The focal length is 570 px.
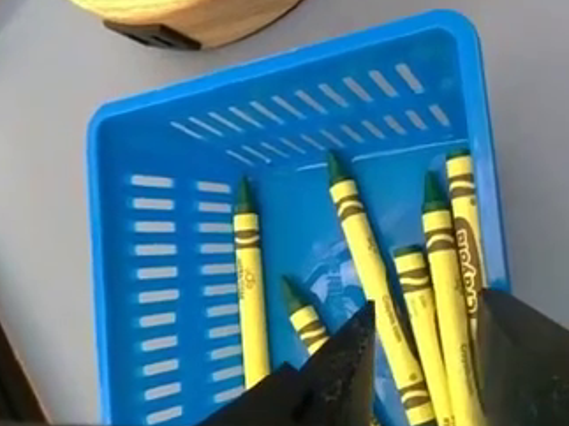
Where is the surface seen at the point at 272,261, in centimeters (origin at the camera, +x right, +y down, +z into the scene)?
(-0.4, 1.7, 20.3)

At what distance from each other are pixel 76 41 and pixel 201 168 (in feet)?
0.364

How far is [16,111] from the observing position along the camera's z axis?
0.283 meters

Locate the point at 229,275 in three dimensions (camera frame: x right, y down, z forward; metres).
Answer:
(-0.018, 0.022, 0.203)

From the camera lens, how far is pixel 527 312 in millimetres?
89

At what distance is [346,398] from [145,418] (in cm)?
12.2

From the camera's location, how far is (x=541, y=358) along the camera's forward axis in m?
0.071

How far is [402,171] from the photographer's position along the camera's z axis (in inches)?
7.09

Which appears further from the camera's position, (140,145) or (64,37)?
(64,37)

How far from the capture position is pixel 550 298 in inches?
6.11

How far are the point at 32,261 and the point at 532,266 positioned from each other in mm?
217

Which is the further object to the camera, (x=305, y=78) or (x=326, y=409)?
(x=305, y=78)

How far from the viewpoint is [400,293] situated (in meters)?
0.177

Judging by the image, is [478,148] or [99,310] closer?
[478,148]

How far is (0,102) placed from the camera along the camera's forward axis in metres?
0.289

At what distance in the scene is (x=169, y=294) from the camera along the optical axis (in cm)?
18.3

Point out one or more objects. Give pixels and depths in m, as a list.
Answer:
- blue tray (171,198): 0.188 m

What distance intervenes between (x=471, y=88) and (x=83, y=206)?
0.626ft
